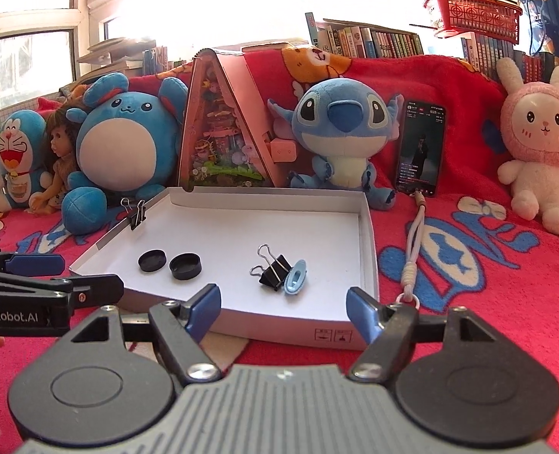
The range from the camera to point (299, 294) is 0.26m.
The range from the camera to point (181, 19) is 0.63m.
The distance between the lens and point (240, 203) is 0.42m.
